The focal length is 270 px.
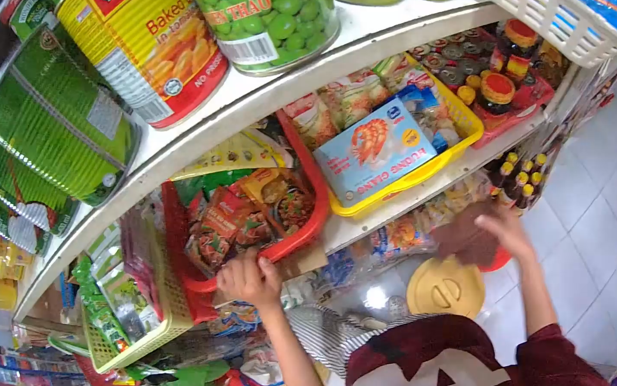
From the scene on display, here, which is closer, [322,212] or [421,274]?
[322,212]

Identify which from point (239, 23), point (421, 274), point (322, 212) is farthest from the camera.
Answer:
point (421, 274)

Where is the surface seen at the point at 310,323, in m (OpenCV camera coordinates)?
(-0.004, 0.365, 0.683)

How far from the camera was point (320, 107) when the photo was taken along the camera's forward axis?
1.532ft

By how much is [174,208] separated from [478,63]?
70.7 centimetres

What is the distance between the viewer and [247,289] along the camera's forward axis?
353 mm

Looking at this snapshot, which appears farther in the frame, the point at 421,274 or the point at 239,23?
the point at 421,274

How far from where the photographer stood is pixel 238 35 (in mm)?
117

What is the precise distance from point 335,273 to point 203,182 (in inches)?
17.49

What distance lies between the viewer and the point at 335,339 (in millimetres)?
586

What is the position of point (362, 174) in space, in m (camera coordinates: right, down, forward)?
(0.084, -0.029, 0.412)

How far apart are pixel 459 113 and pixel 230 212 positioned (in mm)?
447

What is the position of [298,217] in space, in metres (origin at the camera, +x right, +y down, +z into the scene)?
(-0.016, 0.041, 0.452)

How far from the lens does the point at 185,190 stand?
50.3 centimetres

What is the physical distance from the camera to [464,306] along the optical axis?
2.790 ft

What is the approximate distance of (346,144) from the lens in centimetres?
41.9

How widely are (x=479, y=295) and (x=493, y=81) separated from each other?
0.864m

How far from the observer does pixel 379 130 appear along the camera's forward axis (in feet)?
1.318

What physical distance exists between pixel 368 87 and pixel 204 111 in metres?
0.400

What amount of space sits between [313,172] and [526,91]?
0.488 metres

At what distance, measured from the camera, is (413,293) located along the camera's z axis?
907mm

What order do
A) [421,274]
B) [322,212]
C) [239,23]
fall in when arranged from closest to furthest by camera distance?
[239,23], [322,212], [421,274]
